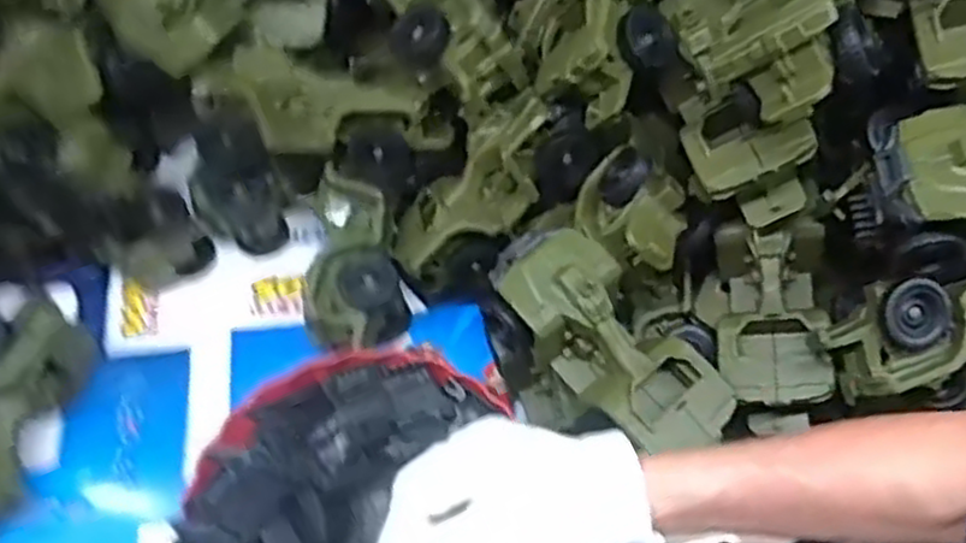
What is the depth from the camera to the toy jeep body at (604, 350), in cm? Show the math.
Edges: (517, 242), (704, 445)
Real span across the view ≈ 18.7 cm
Span in pixels = sqrt((704 - 517)^2 + (445 - 242)^2) = 276 px
Focal length ≈ 840 px
Depth = focal length * real span / span in pixels = 840 * 18.7 / 276 = 56.9 cm
